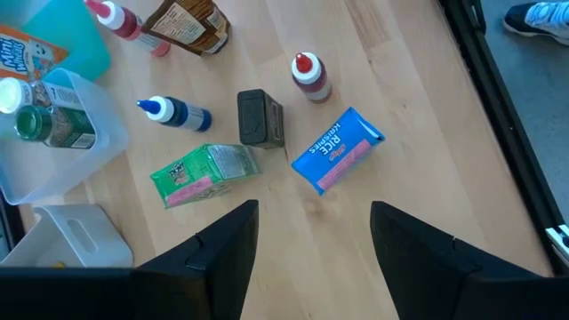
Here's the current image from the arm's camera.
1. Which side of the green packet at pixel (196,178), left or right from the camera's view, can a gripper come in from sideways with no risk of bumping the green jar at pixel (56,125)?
right
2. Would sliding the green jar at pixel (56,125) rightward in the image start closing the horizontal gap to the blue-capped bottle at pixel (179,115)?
yes
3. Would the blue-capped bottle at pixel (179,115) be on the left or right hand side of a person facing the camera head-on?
right
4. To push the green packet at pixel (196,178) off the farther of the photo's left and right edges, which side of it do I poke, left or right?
left
